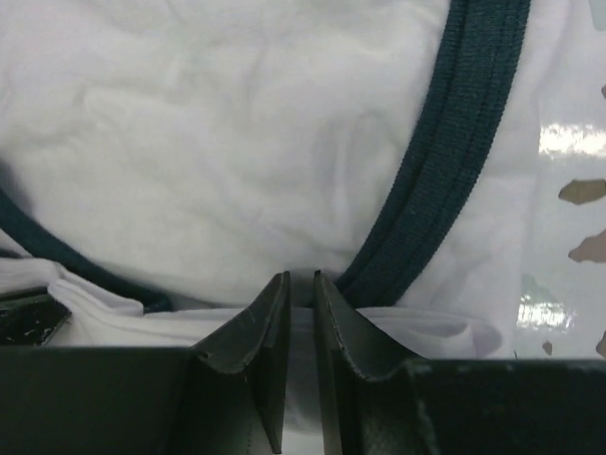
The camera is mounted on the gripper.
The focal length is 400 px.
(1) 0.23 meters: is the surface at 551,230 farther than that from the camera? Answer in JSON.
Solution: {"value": false}
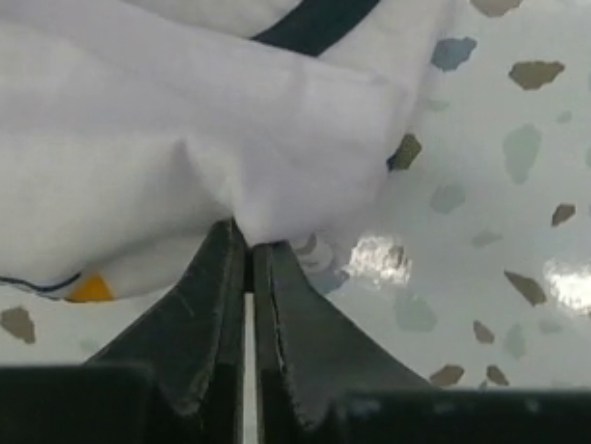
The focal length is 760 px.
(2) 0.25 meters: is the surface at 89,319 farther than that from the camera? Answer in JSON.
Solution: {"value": true}
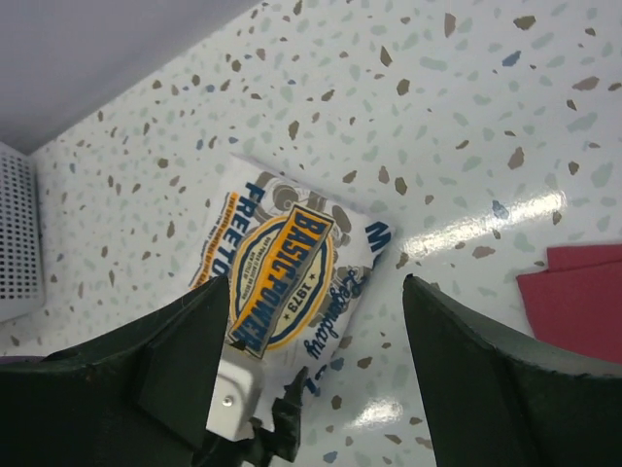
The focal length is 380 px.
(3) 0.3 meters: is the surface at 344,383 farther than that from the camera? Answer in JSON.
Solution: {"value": true}
